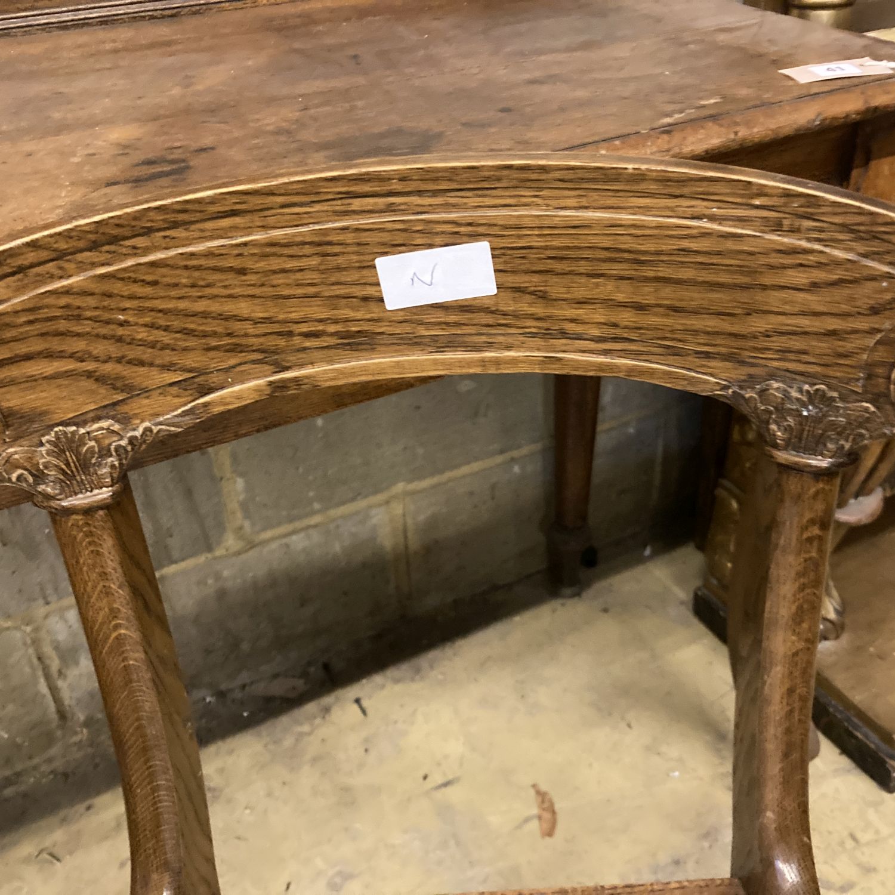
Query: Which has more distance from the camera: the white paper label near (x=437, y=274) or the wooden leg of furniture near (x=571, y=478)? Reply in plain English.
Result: Between the wooden leg of furniture near (x=571, y=478) and the white paper label near (x=437, y=274), the more distant from the lens is the wooden leg of furniture.
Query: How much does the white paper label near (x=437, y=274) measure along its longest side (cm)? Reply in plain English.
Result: Tip to tip, the white paper label near (x=437, y=274) measures about 4 centimetres.
